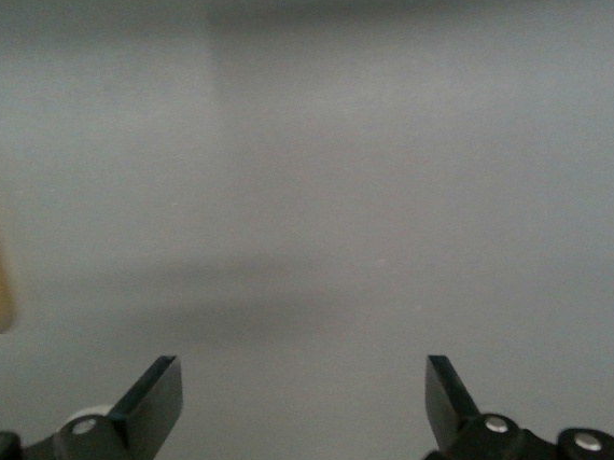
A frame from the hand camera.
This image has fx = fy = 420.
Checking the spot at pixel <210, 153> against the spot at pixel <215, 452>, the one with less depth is the spot at pixel <210, 153>.
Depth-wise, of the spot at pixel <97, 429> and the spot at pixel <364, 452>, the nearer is the spot at pixel <97, 429>.
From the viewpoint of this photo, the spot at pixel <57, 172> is 22.2 inches away.
